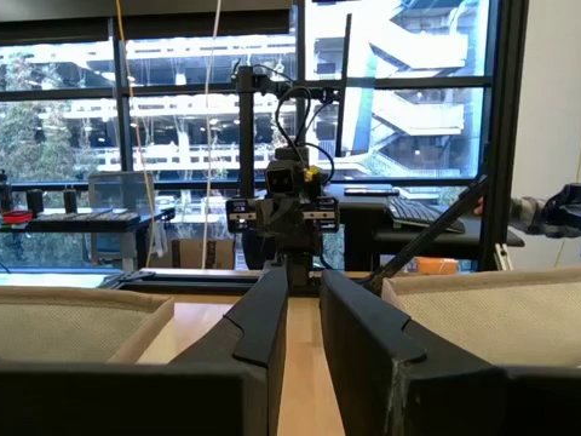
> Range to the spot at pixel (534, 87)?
about 248 cm
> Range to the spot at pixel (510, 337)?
about 25 cm
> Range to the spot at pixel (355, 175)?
about 298 cm
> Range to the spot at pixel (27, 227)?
about 210 cm
